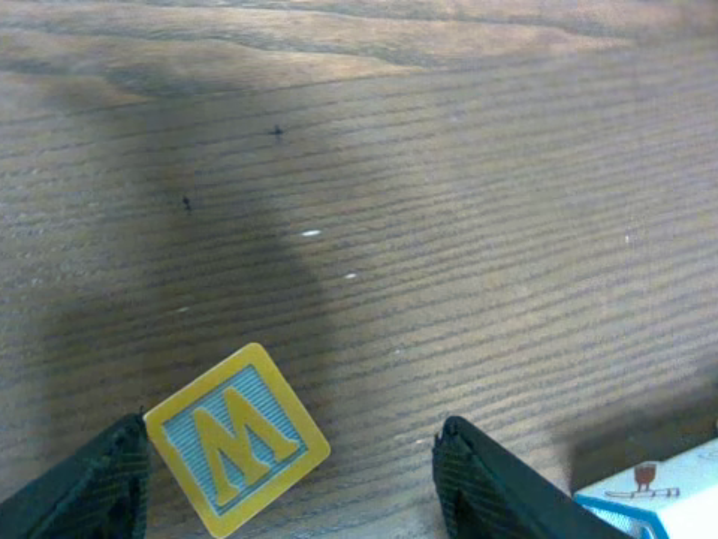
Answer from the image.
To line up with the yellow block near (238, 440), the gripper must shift left.
